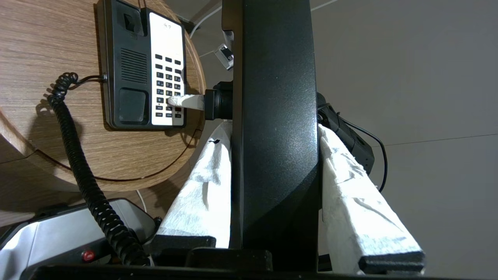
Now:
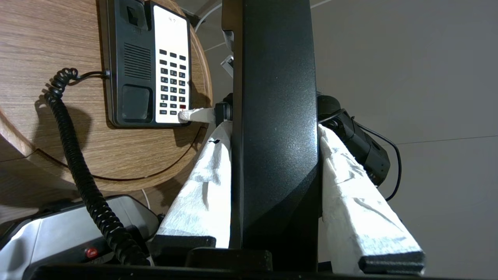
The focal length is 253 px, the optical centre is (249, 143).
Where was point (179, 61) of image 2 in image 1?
[175, 66]
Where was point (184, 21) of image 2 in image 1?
[179, 27]
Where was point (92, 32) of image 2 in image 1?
[90, 37]
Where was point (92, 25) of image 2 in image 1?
[90, 32]
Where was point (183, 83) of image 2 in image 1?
[178, 86]
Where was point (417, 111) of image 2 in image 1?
[406, 112]
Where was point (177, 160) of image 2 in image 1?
[173, 161]
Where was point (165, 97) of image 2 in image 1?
[161, 100]
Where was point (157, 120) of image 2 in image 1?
[153, 122]
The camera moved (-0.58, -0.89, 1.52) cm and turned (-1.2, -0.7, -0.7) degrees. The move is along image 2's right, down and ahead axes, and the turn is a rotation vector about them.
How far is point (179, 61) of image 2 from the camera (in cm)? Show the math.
Same point in image 1: (175, 66)
Lens distortion: small
Corrected for the turn = (175, 66) rotated by (1.2, 0.7, 0.7) degrees = (179, 60)
Disparity in y = 60 - 61 = -1 px, too small to triangulate
Depth by eye: about 47.5 cm
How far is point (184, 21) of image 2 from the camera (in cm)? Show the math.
Same point in image 1: (179, 27)
Lens distortion: small
Corrected for the turn = (179, 27) rotated by (1.2, 0.7, 0.7) degrees = (183, 20)
Disparity in x = 183 - 184 = -1 px, too small to triangulate
Depth by eye: about 48.5 cm
